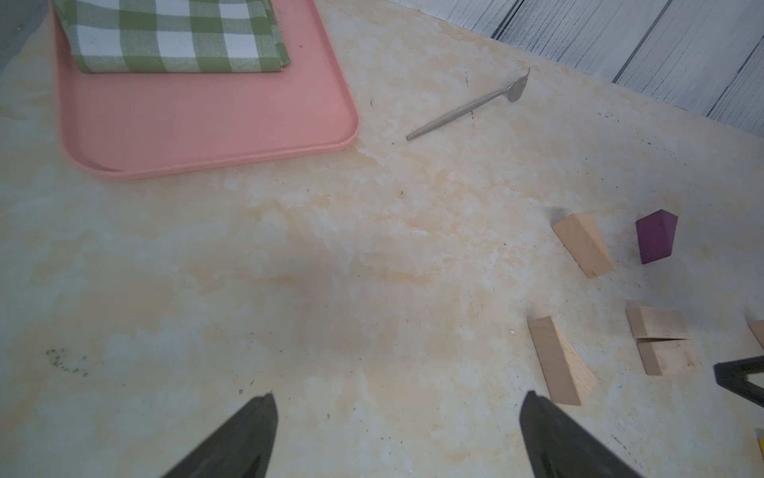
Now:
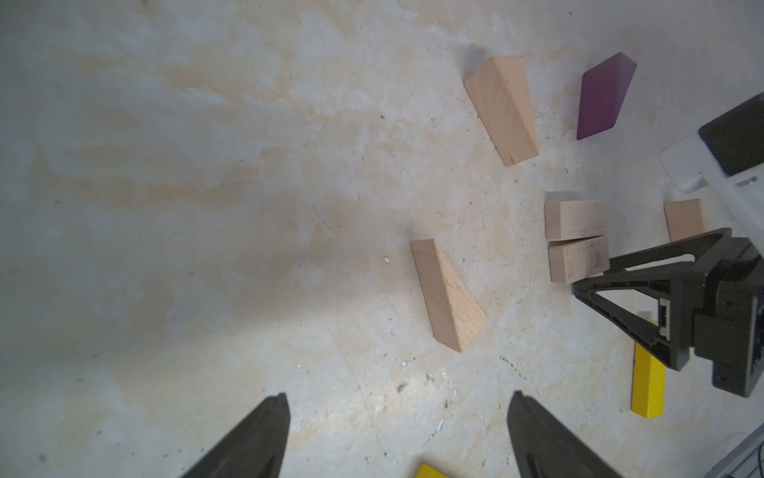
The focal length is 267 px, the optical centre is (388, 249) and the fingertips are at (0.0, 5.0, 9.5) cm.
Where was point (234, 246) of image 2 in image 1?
[428, 308]
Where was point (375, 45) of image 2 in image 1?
[498, 208]
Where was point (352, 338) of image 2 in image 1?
[492, 385]
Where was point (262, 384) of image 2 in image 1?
[438, 403]
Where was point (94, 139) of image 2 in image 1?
[376, 248]
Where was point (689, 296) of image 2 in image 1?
out of view
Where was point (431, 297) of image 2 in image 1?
[548, 363]
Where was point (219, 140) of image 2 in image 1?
[425, 252]
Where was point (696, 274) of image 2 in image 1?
out of view
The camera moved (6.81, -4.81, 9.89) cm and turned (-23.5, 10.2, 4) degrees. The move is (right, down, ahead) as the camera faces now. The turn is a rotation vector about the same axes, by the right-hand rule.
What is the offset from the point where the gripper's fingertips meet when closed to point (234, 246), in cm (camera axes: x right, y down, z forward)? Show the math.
Match in image 1: (428, 308)
Lens distortion: small
With the camera's turn undone = (428, 308) rotated by (23.5, -10.2, -4) degrees = (380, 195)
Disparity in x = 380 − 234 = 146 px
Pixels from centre = 380 − 388 = -8 px
Depth = (focal length × move right − pixels from centre × move ahead) ÷ disparity = (267 × 6.81 − (-8) × 9.89) ÷ 146 = (1818.27 − (-79.12)) ÷ 146 = 1897.39 ÷ 146 = 13.0 cm
Right of the camera = (x − centre x) × depth ÷ focal length = (234 − 388) × 13.0 ÷ 267 = -7.5 cm
Down from the camera = (y − centre y) × depth ÷ focal length = (246 − 249) × 13.0 ÷ 267 = -0.1 cm
Offset = (right, down, depth) − fingertips = (-7.5, -0.1, 13.0) − (0.0, 5.0, 9.5) = (-7.5, -5.1, 3.5) cm
Between the fingers? no
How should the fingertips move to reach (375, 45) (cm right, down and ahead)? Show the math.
Match in image 1: (498, 208)
Lens distortion: small
With the camera's turn undone = (498, 208) rotated by (23.5, -10.2, -4) degrees = (451, 80)
Disparity in x = 451 − 375 = 76 px
Pixels from centre = 451 − 388 = 63 px
Depth = (focal length × move right − pixels from centre × move ahead) ÷ disparity = (267 × 6.81 − 63 × 9.89) ÷ 76 = (1818.27 − 623.07) ÷ 76 = 1195.2 ÷ 76 = 15.7 cm
Right of the camera ≈ -0.8 cm
Down from the camera ≈ -11.2 cm
Offset = (right, down, depth) − fingertips = (-0.8, -11.2, 15.7) − (0.0, 5.0, 9.5) = (-0.8, -16.2, 6.2) cm
Between the fingers? no
